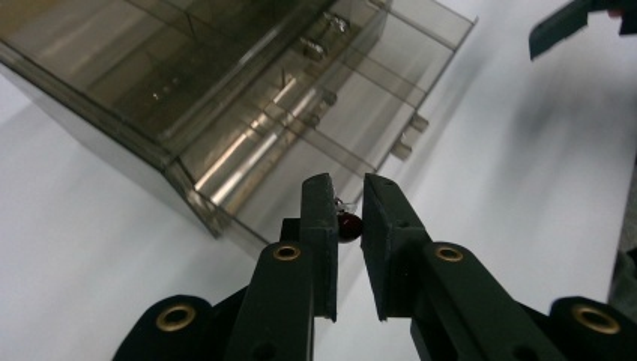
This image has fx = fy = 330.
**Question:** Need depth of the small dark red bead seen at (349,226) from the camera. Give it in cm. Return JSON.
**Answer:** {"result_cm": 9.5}

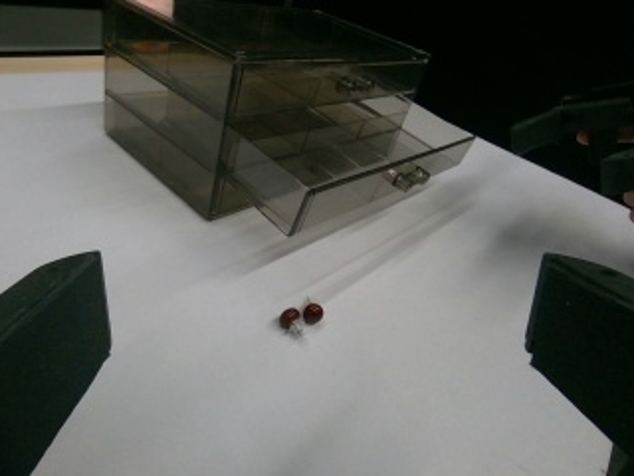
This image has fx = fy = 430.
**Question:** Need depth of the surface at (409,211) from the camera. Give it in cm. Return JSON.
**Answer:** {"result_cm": 37.5}

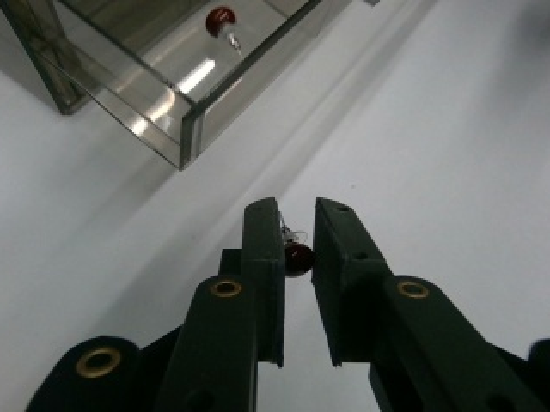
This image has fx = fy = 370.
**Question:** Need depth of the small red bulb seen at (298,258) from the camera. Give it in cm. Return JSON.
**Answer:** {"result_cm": 9.3}

